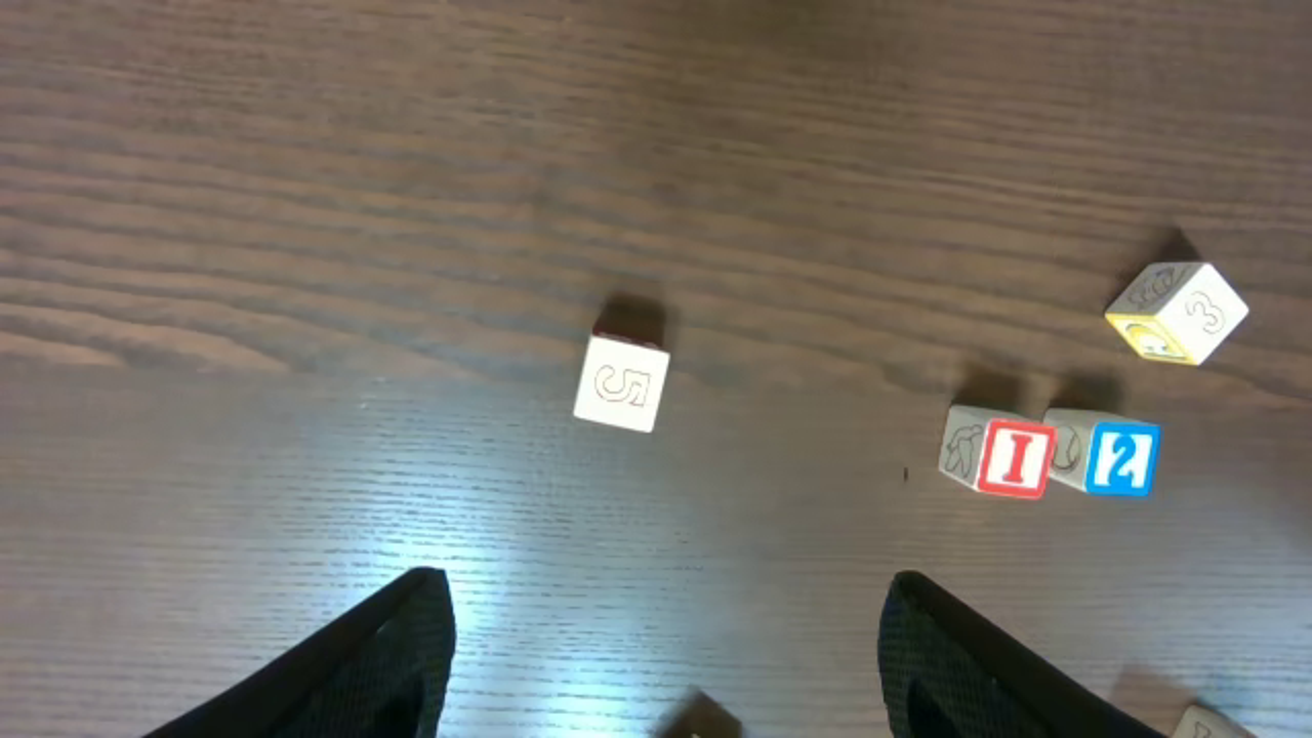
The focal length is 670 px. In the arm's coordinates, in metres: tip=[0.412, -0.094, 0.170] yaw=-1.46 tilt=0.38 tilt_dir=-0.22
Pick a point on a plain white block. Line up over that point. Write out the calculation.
Plain white block: at (626, 367)
Where the gripper would land: (605, 421)
Gap right in the image ≈ 0.007 m
Gap up in the image ≈ 0.020 m
Image right, in the arm's axes = (cos(yaw), sin(yaw)) = (cos(-1.46), sin(-1.46)) = (0.111, -0.994)
Image up, in the arm's axes = (-sin(yaw), cos(yaw)) = (0.994, 0.111)
Move = gap right × image right + gap up × image up = 0.007 × (0.111, -0.994) + 0.020 × (0.994, 0.111) = (0.021, -0.005) m
Goal = tip + move = (0.412, -0.094) + (0.021, -0.005) = (0.433, -0.099) m
Length of the move = √(0.021² + (-0.005)²) = 0.022 m
Lined up before moving (within 0.02 m)? 0.022 ≥ 0.02, so no
